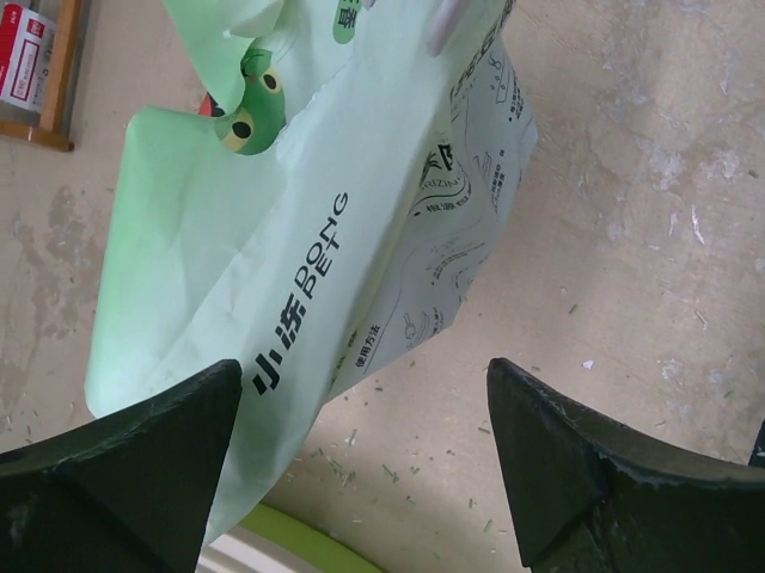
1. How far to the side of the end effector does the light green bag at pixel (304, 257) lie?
The horizontal offset in the image from the tool tip to the light green bag at pixel (304, 257) is 1.7 cm to the left.
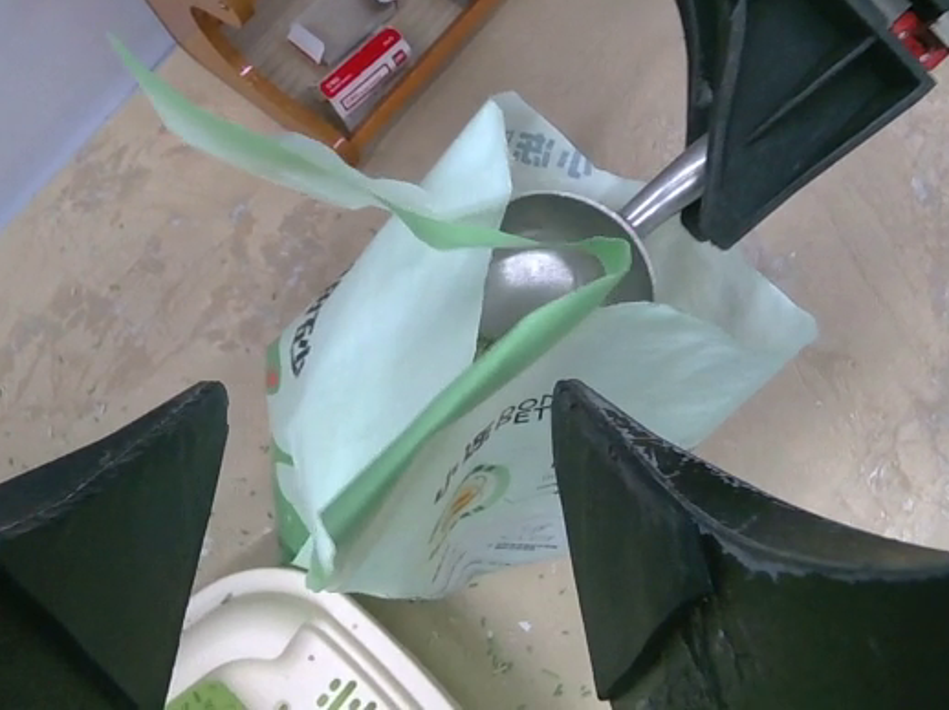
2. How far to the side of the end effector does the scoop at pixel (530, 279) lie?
The horizontal offset in the image from the tool tip to the scoop at pixel (530, 279) is 4.5 cm to the right.
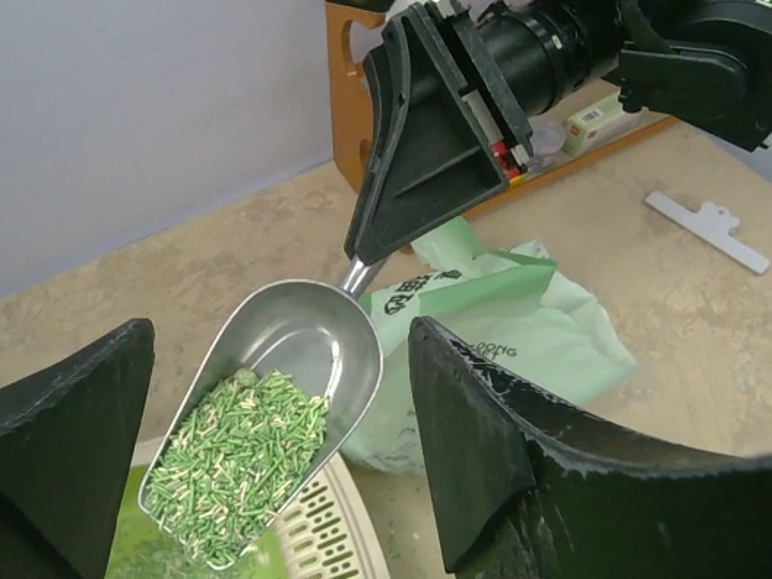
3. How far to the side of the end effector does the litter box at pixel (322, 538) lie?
The horizontal offset in the image from the tool tip to the litter box at pixel (322, 538) is 1.7 cm to the right.
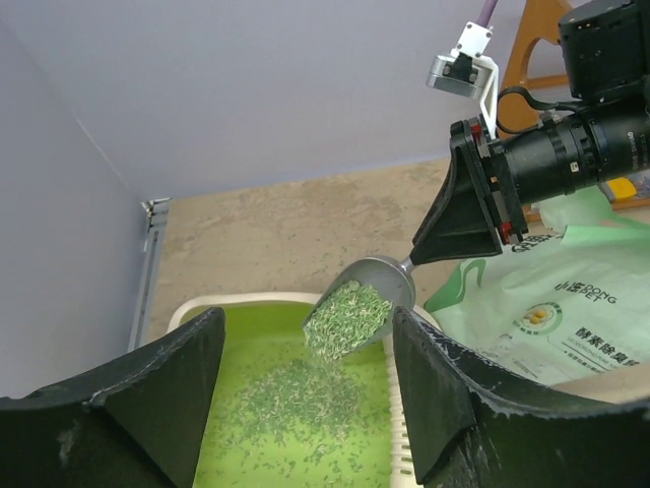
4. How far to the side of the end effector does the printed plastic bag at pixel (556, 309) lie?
The horizontal offset in the image from the tool tip to the printed plastic bag at pixel (556, 309) is 23.6 cm to the right.
